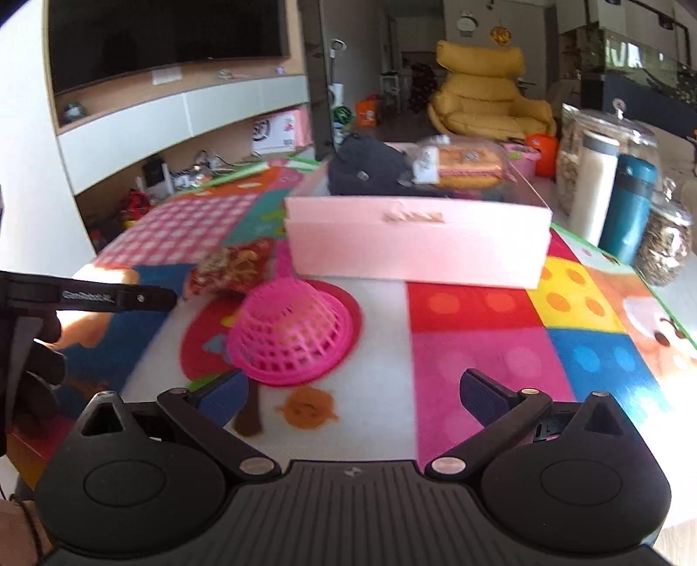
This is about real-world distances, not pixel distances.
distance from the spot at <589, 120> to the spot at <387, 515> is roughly 781mm
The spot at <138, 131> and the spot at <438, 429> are 1202mm apart.
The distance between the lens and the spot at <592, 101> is 1411mm.
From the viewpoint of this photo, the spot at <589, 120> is 481mm away.
